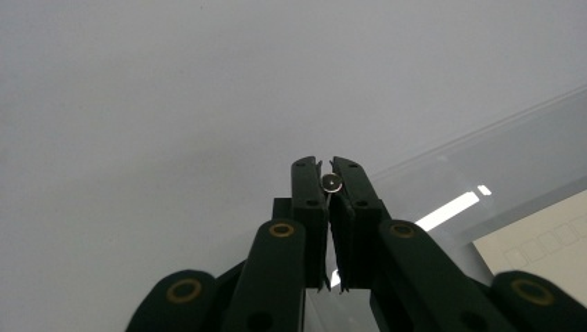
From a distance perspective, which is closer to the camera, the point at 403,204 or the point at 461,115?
the point at 403,204

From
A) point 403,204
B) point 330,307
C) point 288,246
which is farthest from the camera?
point 403,204

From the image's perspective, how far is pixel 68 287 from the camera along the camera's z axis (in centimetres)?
12.9

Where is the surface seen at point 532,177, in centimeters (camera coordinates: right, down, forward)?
(13.1, 0.6, 16.4)

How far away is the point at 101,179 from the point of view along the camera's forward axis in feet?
0.477

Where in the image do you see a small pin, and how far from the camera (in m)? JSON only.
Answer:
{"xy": [332, 183], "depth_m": 0.093}

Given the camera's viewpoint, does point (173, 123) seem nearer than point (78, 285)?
No

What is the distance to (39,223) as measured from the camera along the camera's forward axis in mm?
137

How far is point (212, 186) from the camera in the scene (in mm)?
149

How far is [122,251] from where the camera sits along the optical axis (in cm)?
13.5

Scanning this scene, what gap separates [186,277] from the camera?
0.060 m

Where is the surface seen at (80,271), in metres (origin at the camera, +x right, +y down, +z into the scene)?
(-0.094, 0.047, 0.131)

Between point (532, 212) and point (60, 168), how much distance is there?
0.241m

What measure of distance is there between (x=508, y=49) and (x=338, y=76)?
0.384 feet

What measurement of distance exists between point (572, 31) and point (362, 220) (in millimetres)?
236

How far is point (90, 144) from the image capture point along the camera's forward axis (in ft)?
0.494

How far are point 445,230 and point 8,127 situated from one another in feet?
0.739

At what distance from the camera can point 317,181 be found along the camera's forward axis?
9.3cm
